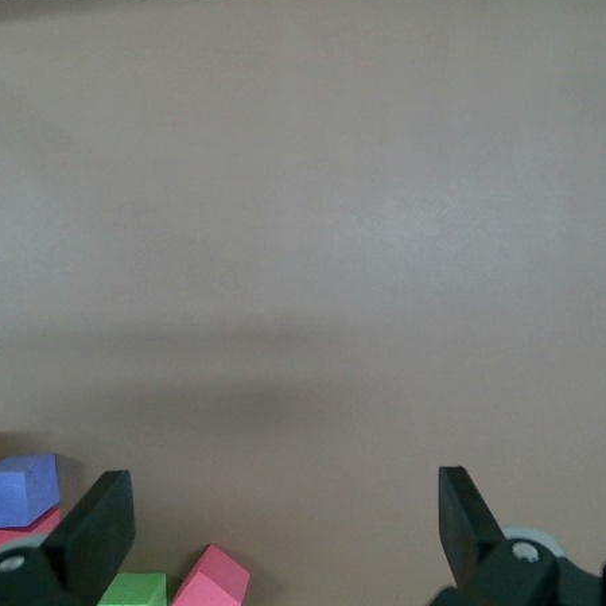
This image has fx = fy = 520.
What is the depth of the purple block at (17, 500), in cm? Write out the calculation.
Actual size ~ 7.8 cm
Edges: (15, 457), (19, 527)
Apparent size = sqrt((19 - 15)**2 + (527 - 457)**2) = 70 px
Depth = focal length * actual size / apparent size = 520 * 7.8 / 70 = 57.9 cm
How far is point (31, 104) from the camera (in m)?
0.620
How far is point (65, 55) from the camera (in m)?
0.617
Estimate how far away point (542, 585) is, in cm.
9.5
